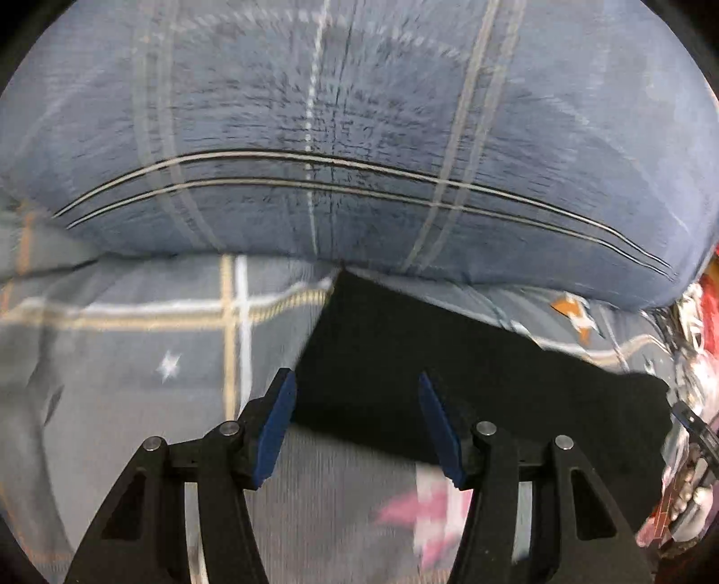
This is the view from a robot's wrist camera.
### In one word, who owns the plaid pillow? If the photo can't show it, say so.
Unknown

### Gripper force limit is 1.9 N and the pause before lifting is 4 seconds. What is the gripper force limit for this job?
1.9 N

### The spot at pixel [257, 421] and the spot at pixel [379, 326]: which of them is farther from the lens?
the spot at pixel [379, 326]

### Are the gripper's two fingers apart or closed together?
The two fingers are apart, with a gap between them.

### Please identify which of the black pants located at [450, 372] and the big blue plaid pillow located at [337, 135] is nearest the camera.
the big blue plaid pillow

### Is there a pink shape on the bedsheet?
Yes, there is.

